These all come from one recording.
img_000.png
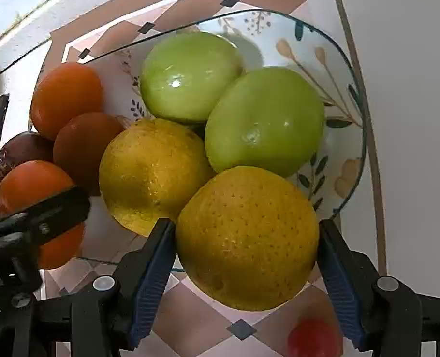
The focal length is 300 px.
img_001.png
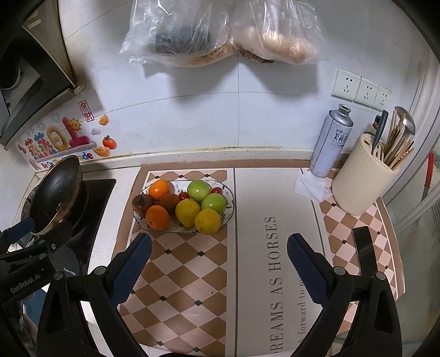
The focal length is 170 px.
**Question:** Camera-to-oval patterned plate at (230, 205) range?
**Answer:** Approximately 432 mm.

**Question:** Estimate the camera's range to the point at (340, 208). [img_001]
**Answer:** The camera is 411 mm from the point at (340, 208).

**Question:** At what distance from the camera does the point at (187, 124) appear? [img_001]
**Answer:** 459 mm from the camera.

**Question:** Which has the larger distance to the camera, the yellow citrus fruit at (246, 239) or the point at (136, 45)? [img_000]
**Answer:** Looks like the point at (136, 45).

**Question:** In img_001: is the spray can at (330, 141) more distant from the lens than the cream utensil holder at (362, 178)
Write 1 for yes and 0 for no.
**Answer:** 1

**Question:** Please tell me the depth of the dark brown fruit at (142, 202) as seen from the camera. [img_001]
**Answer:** The camera is 397 mm from the dark brown fruit at (142, 202).

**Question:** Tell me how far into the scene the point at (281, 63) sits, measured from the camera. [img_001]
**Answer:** I'd say 300 mm.

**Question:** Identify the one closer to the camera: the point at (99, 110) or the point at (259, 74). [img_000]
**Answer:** That would be the point at (259, 74).

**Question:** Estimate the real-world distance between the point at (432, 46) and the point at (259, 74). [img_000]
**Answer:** Roughly 128 mm.

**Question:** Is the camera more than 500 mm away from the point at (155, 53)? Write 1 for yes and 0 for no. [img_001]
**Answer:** 0

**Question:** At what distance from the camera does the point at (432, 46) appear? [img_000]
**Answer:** Depth: 145 mm.

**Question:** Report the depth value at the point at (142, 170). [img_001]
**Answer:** Looks like 564 mm.

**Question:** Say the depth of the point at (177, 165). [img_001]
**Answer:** 563 mm.

